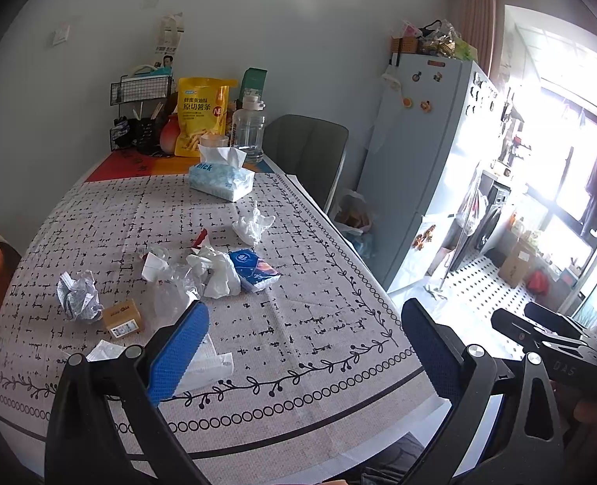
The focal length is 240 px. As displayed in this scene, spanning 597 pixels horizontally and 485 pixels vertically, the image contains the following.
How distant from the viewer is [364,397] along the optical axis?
0.719 feet

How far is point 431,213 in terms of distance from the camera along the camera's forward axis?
1.124m

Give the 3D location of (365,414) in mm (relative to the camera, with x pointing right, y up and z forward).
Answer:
(70, -184, 201)

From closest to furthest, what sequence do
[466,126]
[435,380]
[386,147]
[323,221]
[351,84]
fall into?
1. [435,380]
2. [323,221]
3. [466,126]
4. [351,84]
5. [386,147]

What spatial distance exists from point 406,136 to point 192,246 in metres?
1.183

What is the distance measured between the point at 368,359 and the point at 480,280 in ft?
7.298

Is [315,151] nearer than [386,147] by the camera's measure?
Yes

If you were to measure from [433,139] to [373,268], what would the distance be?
855mm

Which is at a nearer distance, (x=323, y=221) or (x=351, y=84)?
(x=323, y=221)

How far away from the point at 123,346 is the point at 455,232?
1.943 metres

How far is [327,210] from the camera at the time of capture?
3.200 ft

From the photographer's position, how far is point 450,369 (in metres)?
0.063

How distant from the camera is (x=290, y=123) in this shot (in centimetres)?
105.8

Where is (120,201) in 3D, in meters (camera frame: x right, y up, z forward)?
(-0.409, 0.089, 0.435)

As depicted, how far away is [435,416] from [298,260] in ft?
1.039

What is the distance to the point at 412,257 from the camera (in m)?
1.293

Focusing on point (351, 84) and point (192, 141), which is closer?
point (192, 141)

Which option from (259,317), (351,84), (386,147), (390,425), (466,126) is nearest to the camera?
(390,425)

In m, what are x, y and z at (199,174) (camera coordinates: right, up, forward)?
(-0.233, 0.156, 0.512)

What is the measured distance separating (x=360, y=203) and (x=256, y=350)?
1.291 meters

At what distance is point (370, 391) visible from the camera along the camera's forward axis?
0.742ft

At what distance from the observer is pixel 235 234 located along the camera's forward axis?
0.425m

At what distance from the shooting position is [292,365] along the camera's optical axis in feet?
0.798
